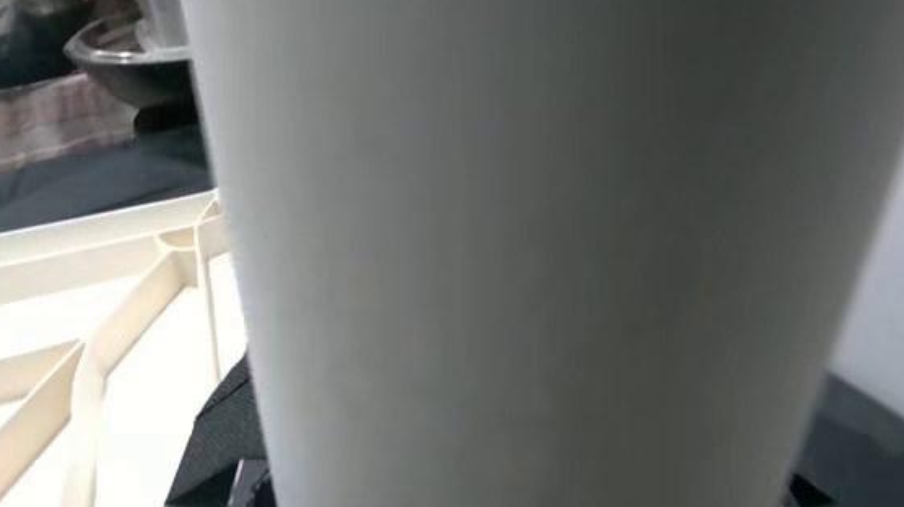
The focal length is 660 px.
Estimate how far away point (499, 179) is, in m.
0.043
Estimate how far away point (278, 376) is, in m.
0.056
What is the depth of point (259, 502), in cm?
6.6
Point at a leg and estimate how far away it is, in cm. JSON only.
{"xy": [530, 200], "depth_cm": 4.3}
